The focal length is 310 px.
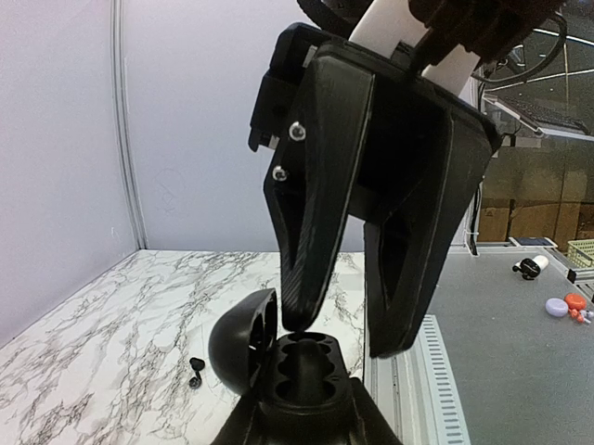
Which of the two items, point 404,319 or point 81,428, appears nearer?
point 404,319

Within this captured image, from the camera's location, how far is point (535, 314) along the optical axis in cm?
45.7

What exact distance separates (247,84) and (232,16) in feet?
0.690

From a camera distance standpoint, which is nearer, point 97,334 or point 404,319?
point 404,319

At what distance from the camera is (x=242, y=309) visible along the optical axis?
8.0 cm

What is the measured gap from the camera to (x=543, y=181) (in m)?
2.105

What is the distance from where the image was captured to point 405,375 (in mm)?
388

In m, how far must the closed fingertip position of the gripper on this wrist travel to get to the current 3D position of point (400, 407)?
0.319

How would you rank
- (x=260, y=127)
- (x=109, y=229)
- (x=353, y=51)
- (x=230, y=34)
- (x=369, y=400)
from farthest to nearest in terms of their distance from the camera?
1. (x=109, y=229)
2. (x=230, y=34)
3. (x=260, y=127)
4. (x=353, y=51)
5. (x=369, y=400)

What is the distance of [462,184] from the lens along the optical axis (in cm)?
8.8

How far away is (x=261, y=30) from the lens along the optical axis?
2.318 feet

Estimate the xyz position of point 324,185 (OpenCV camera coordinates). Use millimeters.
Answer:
(5, -11, 78)

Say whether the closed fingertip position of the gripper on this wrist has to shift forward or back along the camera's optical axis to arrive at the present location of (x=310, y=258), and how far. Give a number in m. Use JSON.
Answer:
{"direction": "back", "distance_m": 0.018}

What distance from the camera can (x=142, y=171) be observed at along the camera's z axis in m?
0.907

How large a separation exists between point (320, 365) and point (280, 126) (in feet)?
0.312

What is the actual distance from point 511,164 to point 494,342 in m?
2.334

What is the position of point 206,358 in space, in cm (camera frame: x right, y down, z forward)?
(-15.1, 20.3, 44.7)

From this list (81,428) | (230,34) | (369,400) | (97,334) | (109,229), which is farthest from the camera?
(109,229)

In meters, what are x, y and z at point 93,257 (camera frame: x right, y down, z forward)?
(-0.602, 0.082, 0.761)

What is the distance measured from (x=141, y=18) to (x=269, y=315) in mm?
1064

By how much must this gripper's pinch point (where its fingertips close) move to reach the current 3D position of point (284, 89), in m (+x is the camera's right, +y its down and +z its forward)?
(-0.008, -0.106, 0.019)

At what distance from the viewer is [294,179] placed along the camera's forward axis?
0.123 m

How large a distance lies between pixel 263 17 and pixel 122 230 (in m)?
0.763

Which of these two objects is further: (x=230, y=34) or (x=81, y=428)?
(x=230, y=34)

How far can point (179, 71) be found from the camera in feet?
2.566

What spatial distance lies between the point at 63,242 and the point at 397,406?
82.5 cm

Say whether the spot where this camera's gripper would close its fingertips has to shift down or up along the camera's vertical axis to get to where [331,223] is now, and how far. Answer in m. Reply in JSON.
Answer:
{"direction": "up", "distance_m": 0.054}
